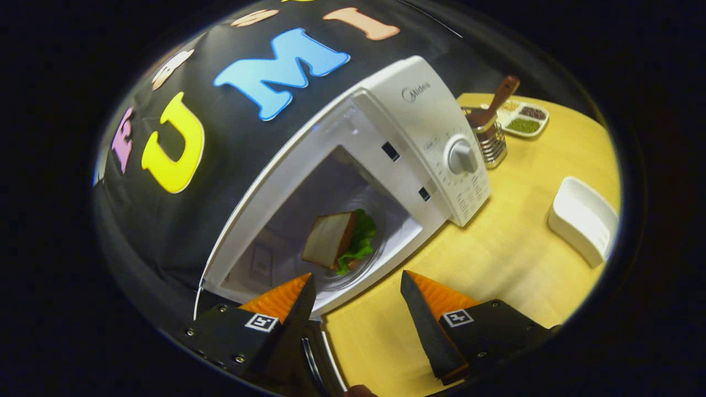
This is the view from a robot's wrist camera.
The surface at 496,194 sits 21.8 cm from the camera.
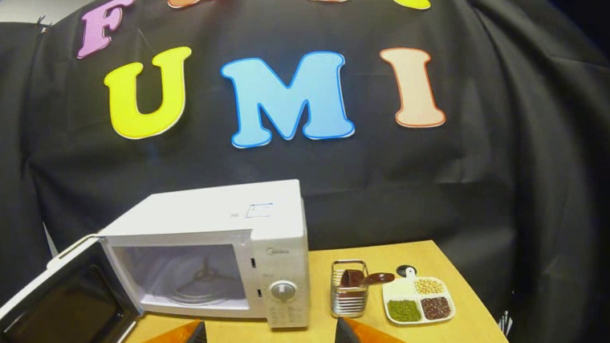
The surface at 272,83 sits 68.7 cm from the camera.
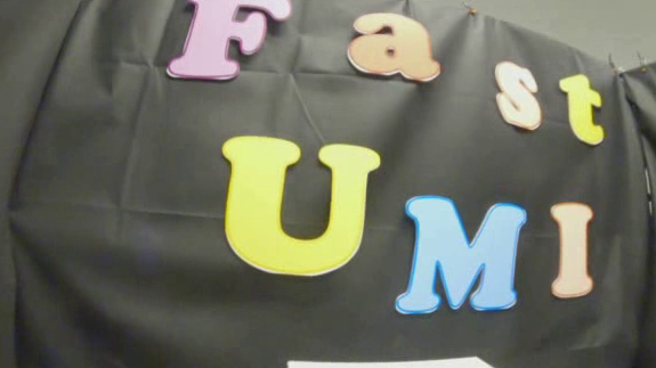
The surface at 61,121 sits 69.5 cm from the camera.
